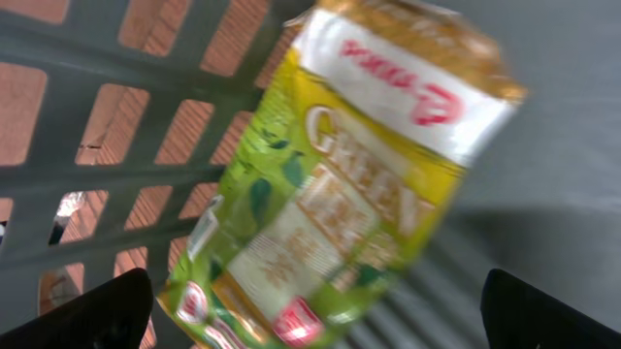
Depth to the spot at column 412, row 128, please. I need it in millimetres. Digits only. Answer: 75
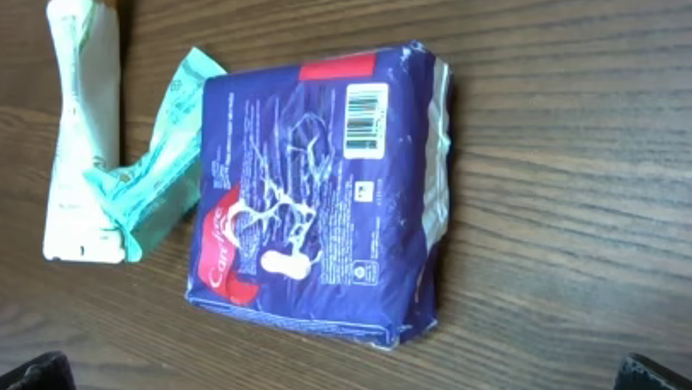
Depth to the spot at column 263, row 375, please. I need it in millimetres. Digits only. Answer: 324
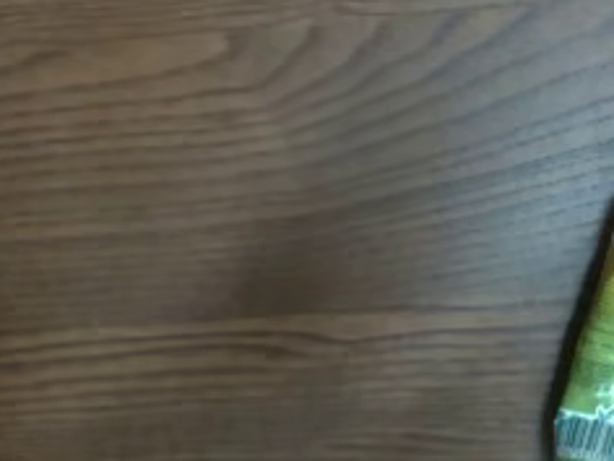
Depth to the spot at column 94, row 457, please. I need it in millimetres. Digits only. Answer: 380
